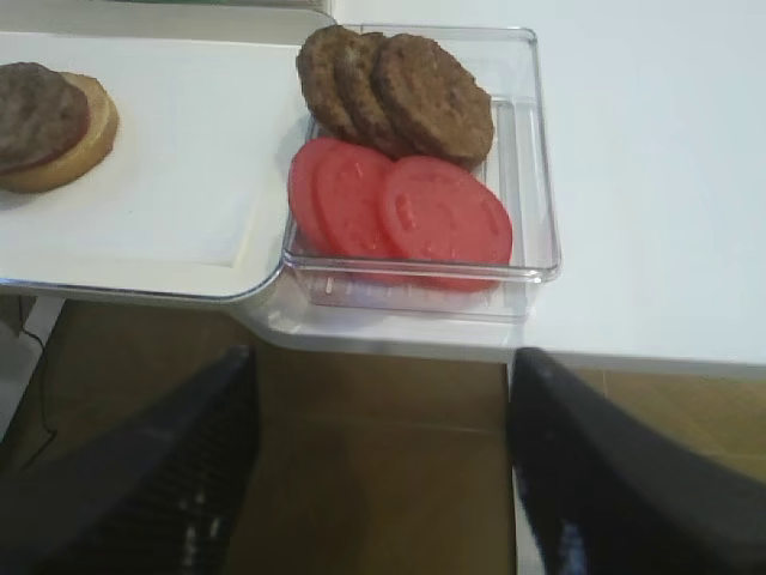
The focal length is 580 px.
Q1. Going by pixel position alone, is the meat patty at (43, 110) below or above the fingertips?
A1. In the picture, the meat patty at (43, 110) is above the fingertips.

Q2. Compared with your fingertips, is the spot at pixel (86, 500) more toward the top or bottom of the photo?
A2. The spot at pixel (86, 500) is closer to the bottom edge than the fingertips.

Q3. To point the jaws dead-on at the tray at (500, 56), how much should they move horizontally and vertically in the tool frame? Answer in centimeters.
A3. In gripper coordinates, pointing the fingers straight at the tray at (500, 56) calls for a shift of 8.8 cm to the right and 5.4 cm up.

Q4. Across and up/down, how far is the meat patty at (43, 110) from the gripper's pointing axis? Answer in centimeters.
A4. You'd move 20.4 cm to the left and 2.6 cm up.

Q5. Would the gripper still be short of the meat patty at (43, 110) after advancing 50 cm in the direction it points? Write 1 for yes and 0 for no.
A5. 0

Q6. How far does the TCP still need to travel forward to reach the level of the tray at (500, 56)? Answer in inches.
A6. 14.2 in or so.

